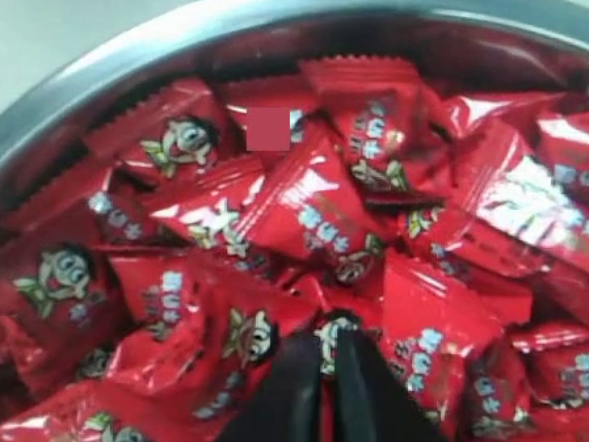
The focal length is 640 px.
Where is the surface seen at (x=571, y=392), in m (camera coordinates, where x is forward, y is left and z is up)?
(0.150, -0.065, -0.040)

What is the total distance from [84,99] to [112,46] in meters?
0.012

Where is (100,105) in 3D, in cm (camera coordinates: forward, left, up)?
(13.6, 4.0, 2.4)

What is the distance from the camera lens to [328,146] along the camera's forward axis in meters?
0.146

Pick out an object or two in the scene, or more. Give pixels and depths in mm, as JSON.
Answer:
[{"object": "red candies", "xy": [308, 213], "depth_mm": 147}]

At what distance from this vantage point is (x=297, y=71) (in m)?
0.142

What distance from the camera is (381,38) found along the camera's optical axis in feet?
0.439

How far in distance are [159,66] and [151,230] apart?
3.9cm

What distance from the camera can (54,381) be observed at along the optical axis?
155 millimetres

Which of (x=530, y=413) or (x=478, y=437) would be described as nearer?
(x=478, y=437)

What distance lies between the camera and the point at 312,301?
0.146m

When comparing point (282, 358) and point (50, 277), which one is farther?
point (50, 277)

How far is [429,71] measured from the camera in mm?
145

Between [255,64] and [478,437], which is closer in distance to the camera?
[478,437]

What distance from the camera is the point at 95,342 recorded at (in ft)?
0.511

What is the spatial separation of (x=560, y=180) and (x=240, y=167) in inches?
2.75

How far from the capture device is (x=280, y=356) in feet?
0.347

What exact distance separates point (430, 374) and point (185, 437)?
0.221 ft
